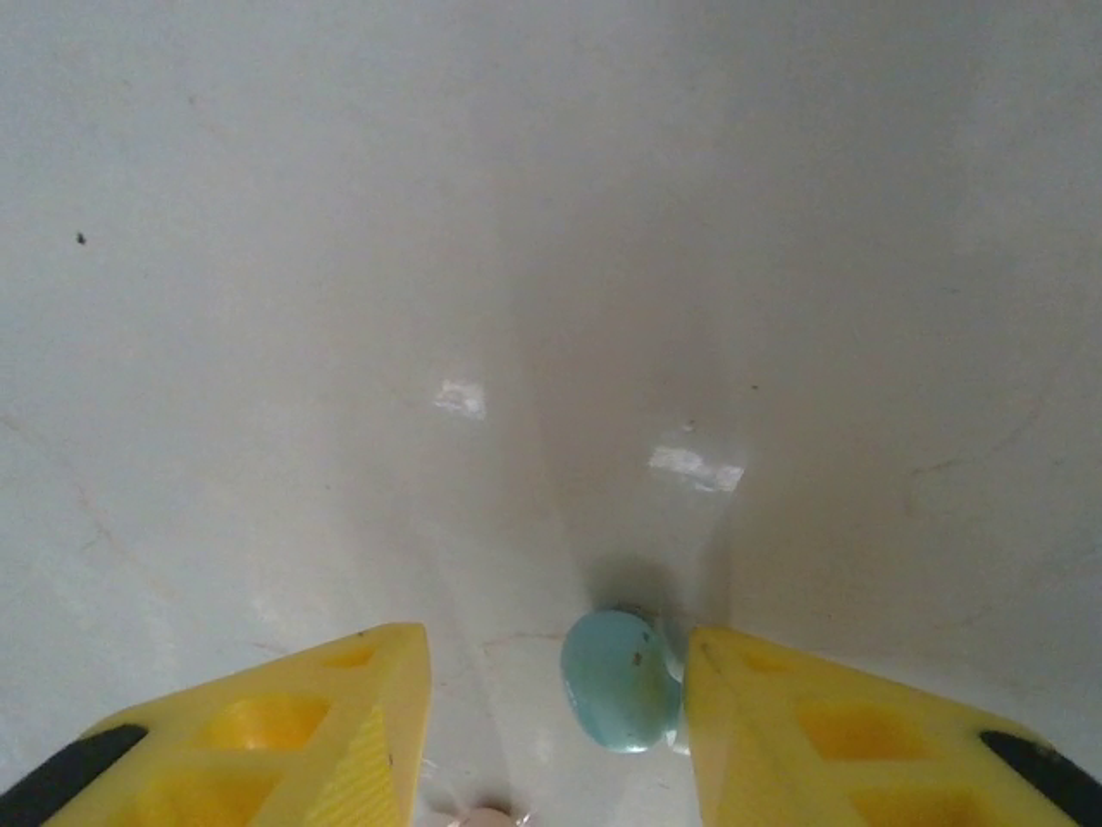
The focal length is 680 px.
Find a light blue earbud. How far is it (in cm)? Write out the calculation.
Pixel: (620, 681)
Edge pixels: (596, 613), (643, 749)
Apparent span = √((643 - 596)² + (749 - 613)²) = 144 px
Physical span ≈ 2.0 cm
Distance from the camera = focal length · physical span / apparent span = 680 · 2.0 / 144 = 9.4 cm
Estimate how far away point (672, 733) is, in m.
0.101
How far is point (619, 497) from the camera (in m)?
0.092
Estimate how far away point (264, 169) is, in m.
0.084
